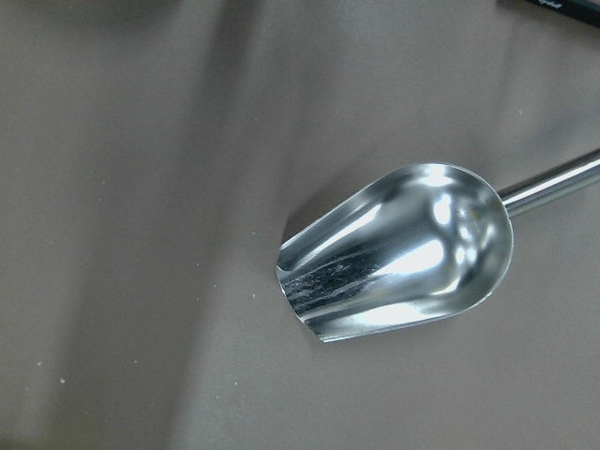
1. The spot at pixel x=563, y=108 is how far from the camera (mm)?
302mm
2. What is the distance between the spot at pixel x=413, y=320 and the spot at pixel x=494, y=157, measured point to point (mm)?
126mm
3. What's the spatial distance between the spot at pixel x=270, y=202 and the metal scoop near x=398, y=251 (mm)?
92mm
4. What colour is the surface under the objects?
Brownish grey
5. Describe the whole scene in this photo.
A shiny metal scoop lies on a plain surface, with its handle running off the right side of the view. Part of a dark object with pale markings shows in the top right corner. Soft shadows and a few small specks are visible on the surface.
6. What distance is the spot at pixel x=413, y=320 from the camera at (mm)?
285mm
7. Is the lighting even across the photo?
No, there are soft darker shadow bands on the surface and bright reflections on the metal.
